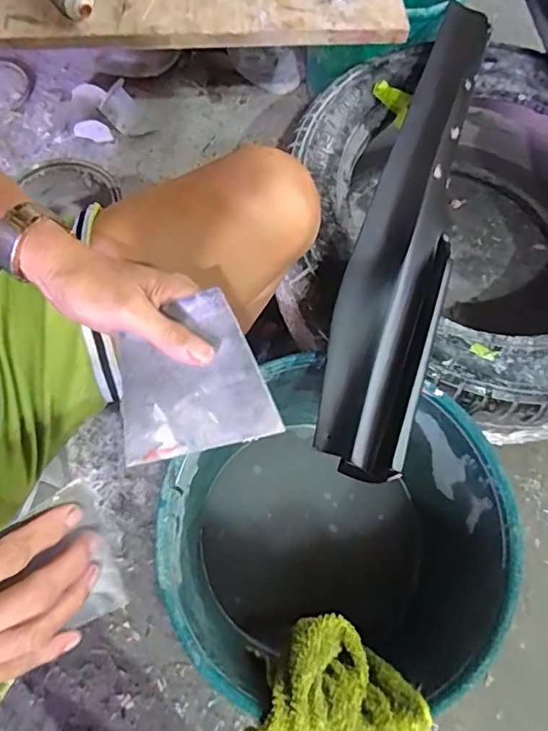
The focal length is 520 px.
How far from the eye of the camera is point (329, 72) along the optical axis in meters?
0.929

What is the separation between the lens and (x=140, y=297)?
31.5 centimetres

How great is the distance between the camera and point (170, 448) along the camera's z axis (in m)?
0.338

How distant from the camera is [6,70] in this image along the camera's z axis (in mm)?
1000

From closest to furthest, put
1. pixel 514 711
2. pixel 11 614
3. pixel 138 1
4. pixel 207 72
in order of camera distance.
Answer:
pixel 11 614 → pixel 138 1 → pixel 514 711 → pixel 207 72

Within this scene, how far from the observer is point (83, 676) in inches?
26.41

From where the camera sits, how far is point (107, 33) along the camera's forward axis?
1.798 ft

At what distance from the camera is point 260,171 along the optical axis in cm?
38.9

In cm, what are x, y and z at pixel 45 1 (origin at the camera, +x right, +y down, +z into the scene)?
(-25.9, -41.2, 55.6)

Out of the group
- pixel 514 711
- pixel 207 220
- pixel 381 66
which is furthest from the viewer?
pixel 381 66

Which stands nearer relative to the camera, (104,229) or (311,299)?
(104,229)

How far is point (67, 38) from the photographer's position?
1.778 feet

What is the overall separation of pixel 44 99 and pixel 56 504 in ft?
3.211

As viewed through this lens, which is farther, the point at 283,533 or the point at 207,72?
the point at 207,72

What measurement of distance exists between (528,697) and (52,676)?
0.607 m

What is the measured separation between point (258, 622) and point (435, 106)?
708mm

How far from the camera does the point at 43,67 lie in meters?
1.025

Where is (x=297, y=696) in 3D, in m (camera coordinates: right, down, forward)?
(0.017, 0.240, 0.392)

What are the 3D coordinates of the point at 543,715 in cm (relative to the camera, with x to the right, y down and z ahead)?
(34.0, 44.2, 69.2)

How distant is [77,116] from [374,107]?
580 millimetres

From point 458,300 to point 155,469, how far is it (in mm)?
569

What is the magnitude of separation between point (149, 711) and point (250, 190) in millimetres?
644
